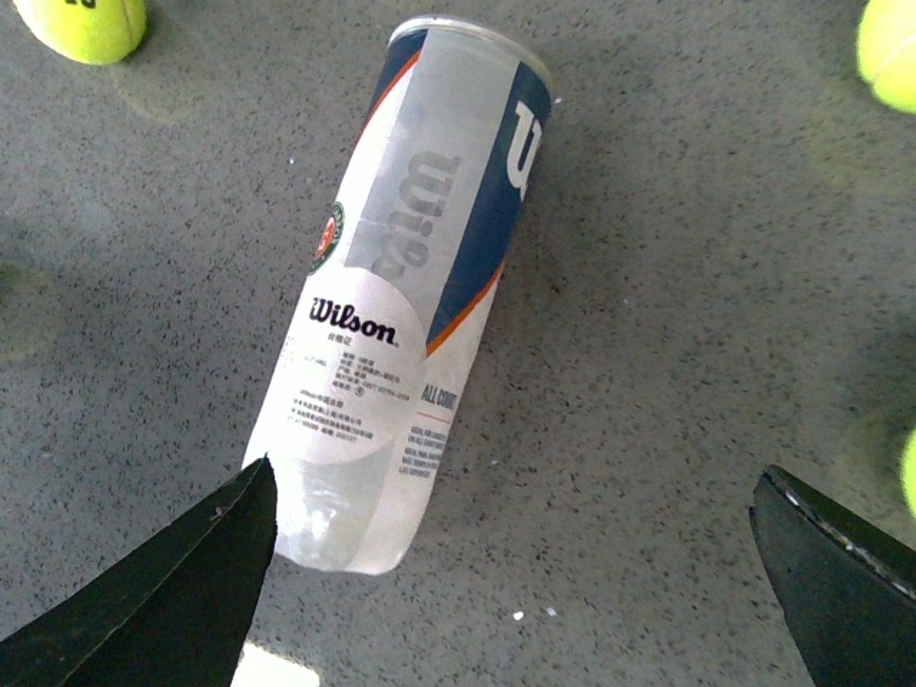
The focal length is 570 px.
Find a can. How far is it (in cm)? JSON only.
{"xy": [387, 328], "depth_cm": 20.1}
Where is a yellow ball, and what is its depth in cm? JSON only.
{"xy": [93, 32], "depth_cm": 33.3}
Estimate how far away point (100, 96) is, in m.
0.371
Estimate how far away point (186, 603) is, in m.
0.073
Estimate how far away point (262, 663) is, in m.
0.259
